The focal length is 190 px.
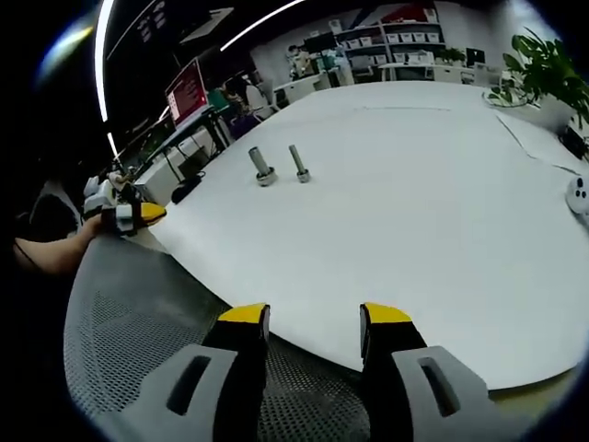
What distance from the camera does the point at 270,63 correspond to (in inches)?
146.18

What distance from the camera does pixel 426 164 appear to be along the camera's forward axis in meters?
0.230

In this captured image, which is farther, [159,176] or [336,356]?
[159,176]

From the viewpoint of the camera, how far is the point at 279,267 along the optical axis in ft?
0.646

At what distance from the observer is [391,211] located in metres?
0.197

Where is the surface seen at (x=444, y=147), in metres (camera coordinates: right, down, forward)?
(0.228, -0.119, 0.245)

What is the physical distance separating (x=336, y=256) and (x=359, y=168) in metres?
0.153

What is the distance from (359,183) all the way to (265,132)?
50.6 centimetres

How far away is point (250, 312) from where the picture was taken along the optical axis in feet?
0.311

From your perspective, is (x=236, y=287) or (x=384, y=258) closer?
(x=384, y=258)

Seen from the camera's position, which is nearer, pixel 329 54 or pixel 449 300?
pixel 449 300

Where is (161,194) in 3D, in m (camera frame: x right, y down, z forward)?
(-1.507, -0.266, 1.616)

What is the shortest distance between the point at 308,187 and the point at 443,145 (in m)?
0.242

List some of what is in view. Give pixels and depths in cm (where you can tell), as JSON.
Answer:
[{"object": "white table", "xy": [433, 212], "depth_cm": 17.5}, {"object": "grey mesh chair", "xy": [129, 322]}]

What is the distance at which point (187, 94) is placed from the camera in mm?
587

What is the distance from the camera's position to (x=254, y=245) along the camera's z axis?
0.233 m

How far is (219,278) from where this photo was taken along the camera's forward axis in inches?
8.40

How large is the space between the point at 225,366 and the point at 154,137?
4119 mm
